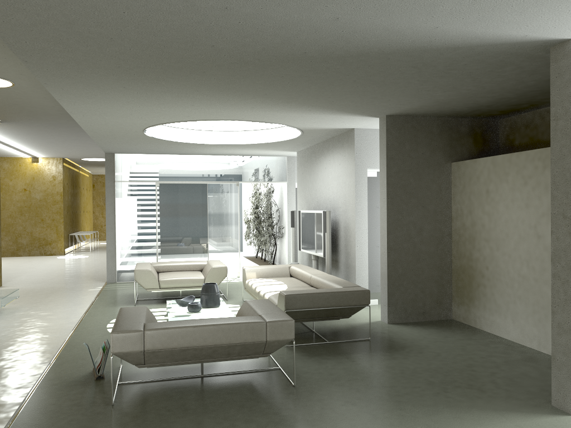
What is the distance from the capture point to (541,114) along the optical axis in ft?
19.9

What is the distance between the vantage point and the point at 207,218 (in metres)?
10.8

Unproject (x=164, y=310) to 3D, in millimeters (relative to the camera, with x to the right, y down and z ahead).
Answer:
(-1824, 1447, 7437)

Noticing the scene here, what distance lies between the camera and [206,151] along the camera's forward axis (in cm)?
1014

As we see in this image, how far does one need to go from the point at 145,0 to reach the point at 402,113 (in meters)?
4.14

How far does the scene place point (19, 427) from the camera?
11.4ft

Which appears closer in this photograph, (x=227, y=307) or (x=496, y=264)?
(x=496, y=264)

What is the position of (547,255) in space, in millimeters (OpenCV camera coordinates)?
(2655, 420, 5004)

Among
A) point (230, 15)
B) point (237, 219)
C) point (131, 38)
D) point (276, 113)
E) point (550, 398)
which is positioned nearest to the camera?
point (230, 15)

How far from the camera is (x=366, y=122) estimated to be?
273 inches

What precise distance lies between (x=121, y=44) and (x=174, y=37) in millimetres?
427

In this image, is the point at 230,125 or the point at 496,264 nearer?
the point at 496,264

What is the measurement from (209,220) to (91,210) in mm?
15095

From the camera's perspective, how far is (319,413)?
3.64m

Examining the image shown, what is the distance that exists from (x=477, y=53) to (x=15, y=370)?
16.3 feet

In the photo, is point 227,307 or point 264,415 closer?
point 264,415

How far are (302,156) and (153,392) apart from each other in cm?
666

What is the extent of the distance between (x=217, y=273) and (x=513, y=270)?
4510mm

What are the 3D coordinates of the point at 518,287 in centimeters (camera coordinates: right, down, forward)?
(255, 80, 541)

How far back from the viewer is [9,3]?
2820 mm

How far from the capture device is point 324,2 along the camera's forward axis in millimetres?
2856

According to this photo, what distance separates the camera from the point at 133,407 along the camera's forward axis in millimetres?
3791

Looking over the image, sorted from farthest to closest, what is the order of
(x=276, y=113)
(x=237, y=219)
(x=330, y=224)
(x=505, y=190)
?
1. (x=237, y=219)
2. (x=330, y=224)
3. (x=276, y=113)
4. (x=505, y=190)
